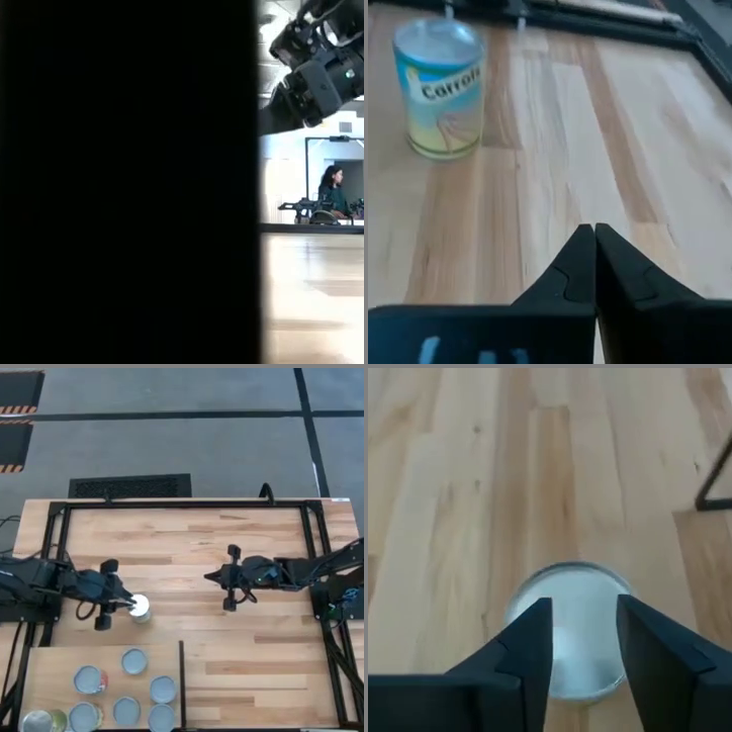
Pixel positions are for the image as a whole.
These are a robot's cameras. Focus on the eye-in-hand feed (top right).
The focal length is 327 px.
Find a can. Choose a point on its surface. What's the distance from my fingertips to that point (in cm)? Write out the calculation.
Where the fingertips would meet: at (586, 241), depth ≈ 10.9 cm
Can: at (441, 90), depth ≈ 25.2 cm
Forward = object depth - fingertip depth = 25.2 - 10.9 = 14.3 cm
Right of the fingertips ≈ -9.9 cm
Down from the fingertips ≈ -9.2 cm
Distance = √(forward² + right² + down²) = √(14.3² + (-9.9)² + (-9.2)²) = 19.7 cm
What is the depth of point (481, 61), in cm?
26.2
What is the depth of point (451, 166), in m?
0.30
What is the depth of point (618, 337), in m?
0.07
